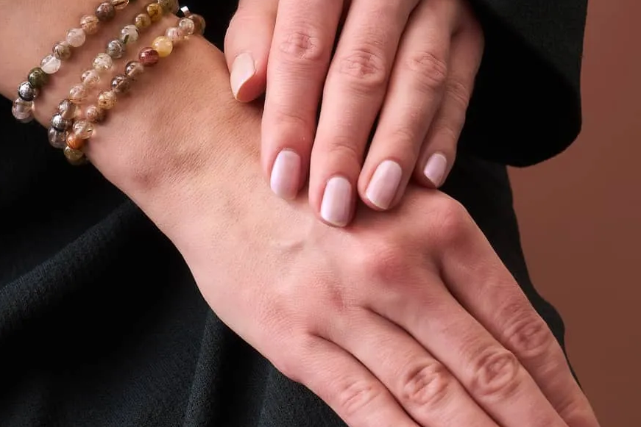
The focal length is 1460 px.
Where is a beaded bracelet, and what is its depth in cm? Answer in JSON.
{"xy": [94, 114], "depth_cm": 43.1}
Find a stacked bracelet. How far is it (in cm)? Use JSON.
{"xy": [79, 40], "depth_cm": 43.2}
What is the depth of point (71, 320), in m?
0.457
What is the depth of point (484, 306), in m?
0.417
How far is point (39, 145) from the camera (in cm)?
47.6
